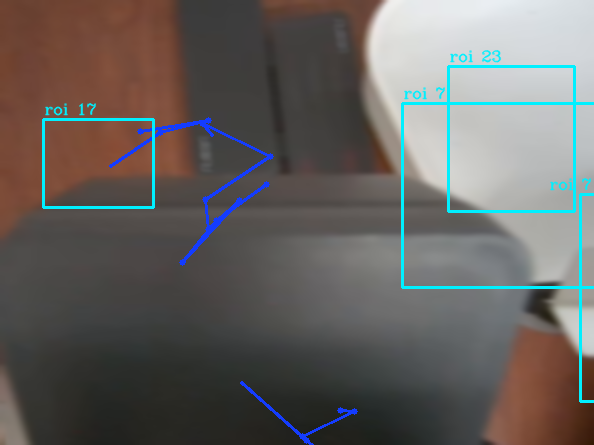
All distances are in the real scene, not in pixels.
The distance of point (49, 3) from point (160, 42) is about one hundred six millimetres.
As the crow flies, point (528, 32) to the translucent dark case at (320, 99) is one hundred eighty-seven millimetres.
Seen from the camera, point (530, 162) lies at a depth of three hundred fifty-nine millimetres.
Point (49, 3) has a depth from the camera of three hundred fifty-eight millimetres.
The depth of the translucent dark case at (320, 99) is three hundred forty-five millimetres.
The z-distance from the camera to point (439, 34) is three hundred sixty-eight millimetres.
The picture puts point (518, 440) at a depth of three hundred thirty-four millimetres.
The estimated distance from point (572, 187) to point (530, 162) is thirty-seven millimetres.
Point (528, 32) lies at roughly three hundred seventy-seven millimetres from the camera.
